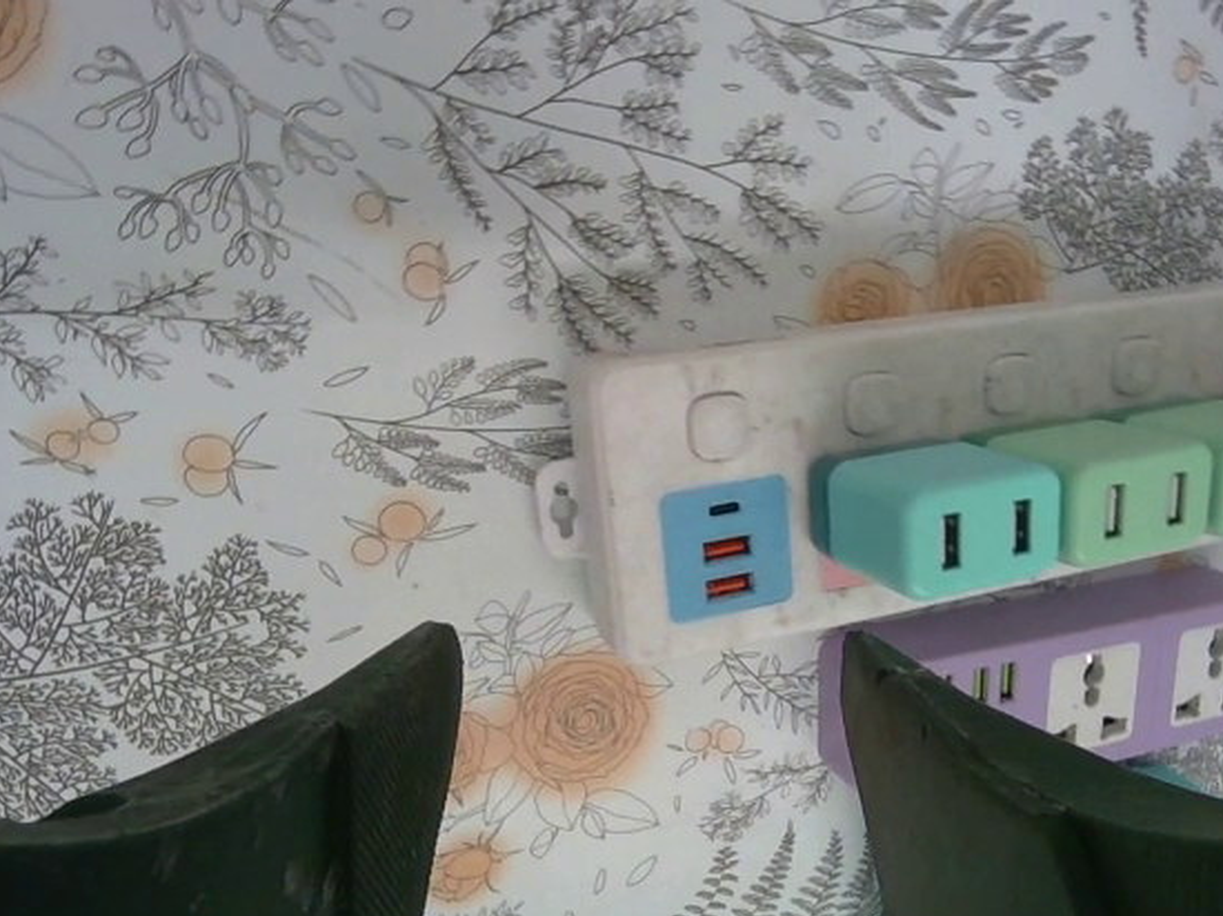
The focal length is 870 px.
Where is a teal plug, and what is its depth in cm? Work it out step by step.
Pixel: (917, 514)
Edge pixels: (822, 536), (1060, 507)
Apparent size = sqrt((1060 - 822)^2 + (536 - 507)^2) = 240 px
Real size ≈ 5.3 cm
Depth = focal length * real size / apparent size = 870 * 5.3 / 240 = 19.2 cm
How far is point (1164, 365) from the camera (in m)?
0.245
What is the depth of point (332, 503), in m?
0.219
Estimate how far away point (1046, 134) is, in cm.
25.1
